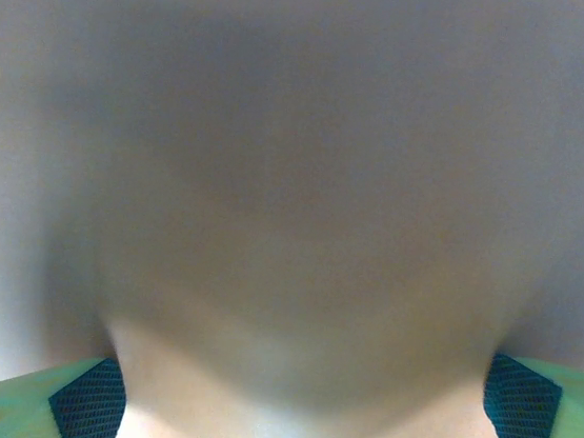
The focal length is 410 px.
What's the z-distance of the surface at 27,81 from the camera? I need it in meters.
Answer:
0.076 meters
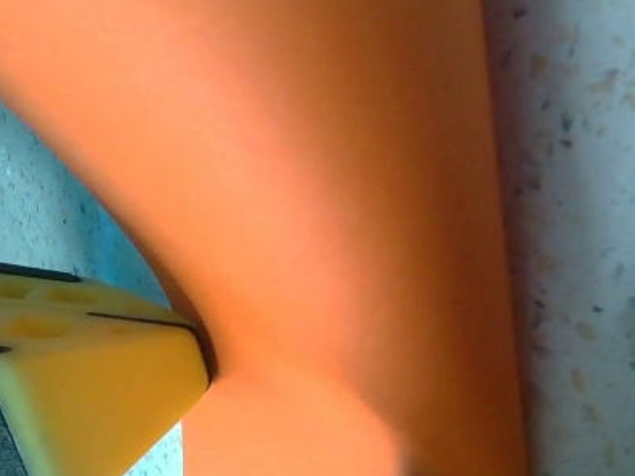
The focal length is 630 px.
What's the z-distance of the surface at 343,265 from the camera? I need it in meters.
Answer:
0.081 meters
